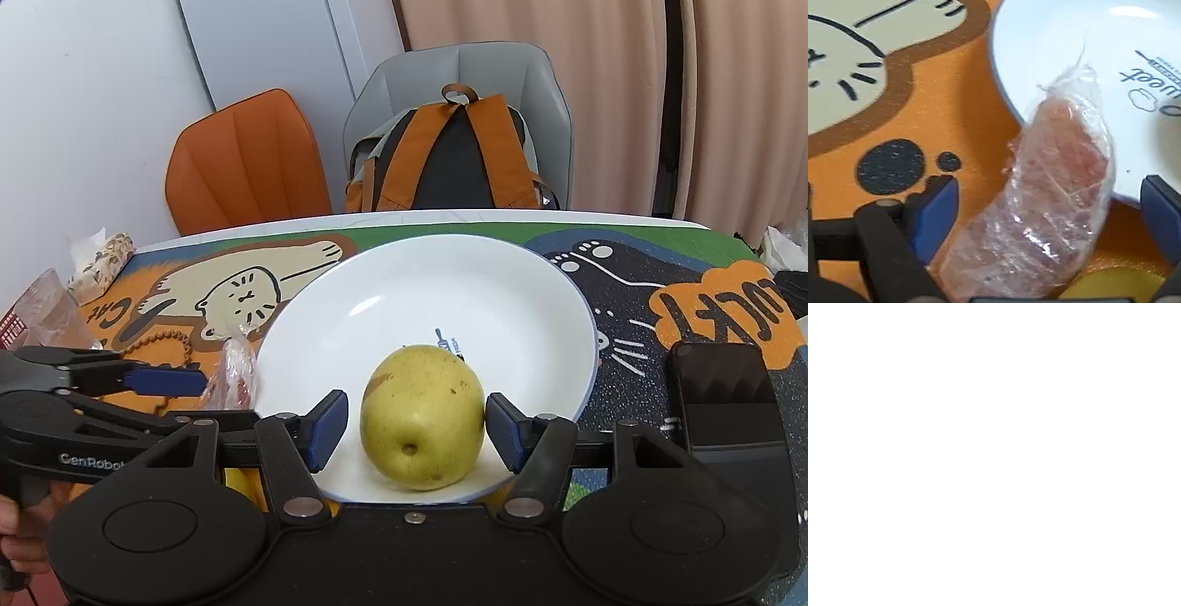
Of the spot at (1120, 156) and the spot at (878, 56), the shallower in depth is the spot at (1120, 156).
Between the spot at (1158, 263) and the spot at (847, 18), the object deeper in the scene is the spot at (847, 18).
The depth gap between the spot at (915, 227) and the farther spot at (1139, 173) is 100 mm.
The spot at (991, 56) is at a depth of 206 mm.
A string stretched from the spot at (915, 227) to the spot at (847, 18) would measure 219 mm.
